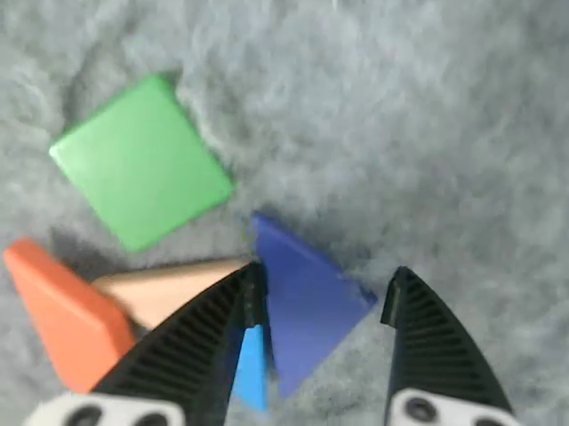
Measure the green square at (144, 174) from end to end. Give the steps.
True span ≈ 3.5 cm
Endpoints: (102, 107), (177, 226)
Span in pixels = √((177 - 102)² + (226 - 107)²) = 141 px
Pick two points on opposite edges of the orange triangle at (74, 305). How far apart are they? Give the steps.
True span ≈ 2.2 cm
Endpoints: (34, 324), (100, 294)
Span in pixels = √((100 - 34)² + (324 - 294)²) = 72 px
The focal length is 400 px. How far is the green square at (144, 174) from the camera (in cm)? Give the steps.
Depth = focal length × true span / span in pixels = 400 × 3.5 / 141 = 9.9 cm
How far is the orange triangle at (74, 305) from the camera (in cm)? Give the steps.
Depth = focal length × true span / span in pixels = 400 × 2.2 / 72 = 12.2 cm
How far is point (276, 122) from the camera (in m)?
0.11
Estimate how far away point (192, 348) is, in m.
0.09
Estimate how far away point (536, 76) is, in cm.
11.0
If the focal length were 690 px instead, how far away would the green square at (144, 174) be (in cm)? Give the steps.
Depth = focal length × true span / span in pixels = 690 × 3.5 / 141 = 17.1 cm
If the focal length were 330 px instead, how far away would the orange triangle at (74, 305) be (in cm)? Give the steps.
Depth = focal length × true span / span in pixels = 330 × 2.2 / 72 = 10.1 cm
